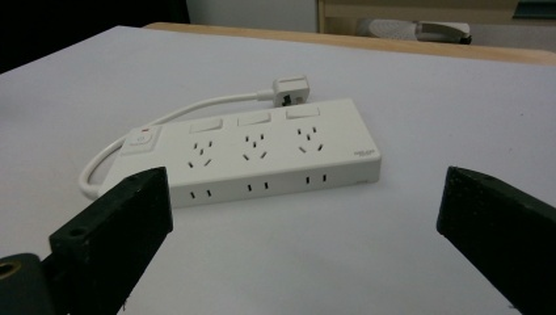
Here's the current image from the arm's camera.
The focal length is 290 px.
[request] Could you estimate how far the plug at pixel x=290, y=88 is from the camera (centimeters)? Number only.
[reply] 28.1
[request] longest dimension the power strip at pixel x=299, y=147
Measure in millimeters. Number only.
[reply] 210
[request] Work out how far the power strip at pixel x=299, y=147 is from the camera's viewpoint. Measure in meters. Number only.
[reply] 0.223
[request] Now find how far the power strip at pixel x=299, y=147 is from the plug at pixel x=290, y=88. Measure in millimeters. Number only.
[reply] 84
